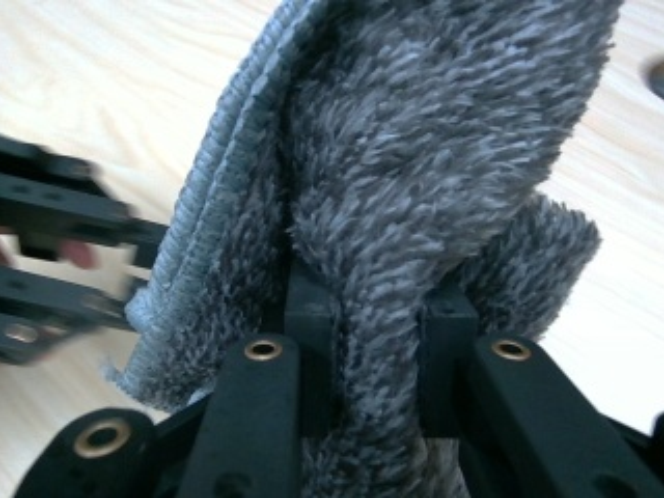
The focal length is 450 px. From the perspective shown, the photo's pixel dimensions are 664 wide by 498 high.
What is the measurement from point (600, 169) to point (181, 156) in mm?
267

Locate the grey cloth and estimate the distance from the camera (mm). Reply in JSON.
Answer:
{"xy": [422, 156], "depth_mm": 75}

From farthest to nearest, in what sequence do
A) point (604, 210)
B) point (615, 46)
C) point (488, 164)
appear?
point (615, 46)
point (604, 210)
point (488, 164)

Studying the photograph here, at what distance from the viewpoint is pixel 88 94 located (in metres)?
0.326

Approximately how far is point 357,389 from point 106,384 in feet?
0.644

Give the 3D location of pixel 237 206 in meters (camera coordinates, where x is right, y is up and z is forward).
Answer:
(-0.017, 0.008, 0.082)

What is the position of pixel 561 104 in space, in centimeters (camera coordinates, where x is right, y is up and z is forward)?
(3.6, 2.3, 7.1)

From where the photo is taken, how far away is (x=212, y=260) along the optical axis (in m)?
0.085

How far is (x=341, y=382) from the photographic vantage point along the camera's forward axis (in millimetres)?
80

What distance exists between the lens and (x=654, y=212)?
26.6 cm

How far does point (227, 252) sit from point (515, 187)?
0.052m

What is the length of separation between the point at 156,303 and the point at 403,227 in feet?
0.171

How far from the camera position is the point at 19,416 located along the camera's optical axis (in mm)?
221

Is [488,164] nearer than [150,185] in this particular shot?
Yes

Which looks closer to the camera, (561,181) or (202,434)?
(202,434)

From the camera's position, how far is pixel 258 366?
0.218ft

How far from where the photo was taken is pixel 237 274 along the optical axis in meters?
0.088

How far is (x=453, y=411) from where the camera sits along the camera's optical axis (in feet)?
0.256
